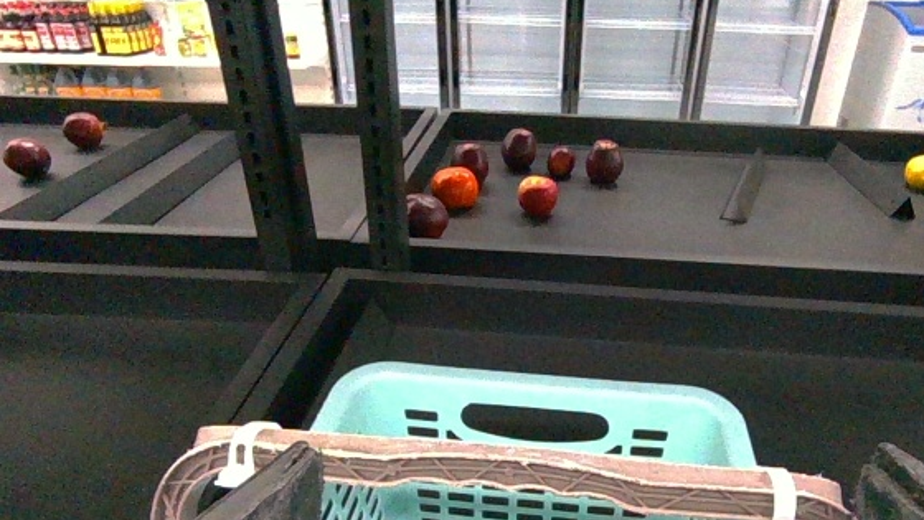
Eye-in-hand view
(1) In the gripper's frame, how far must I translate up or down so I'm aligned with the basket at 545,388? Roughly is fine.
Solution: 21 centimeters down.
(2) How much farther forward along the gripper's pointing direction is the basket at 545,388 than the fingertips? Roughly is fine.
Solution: About 31 centimeters.
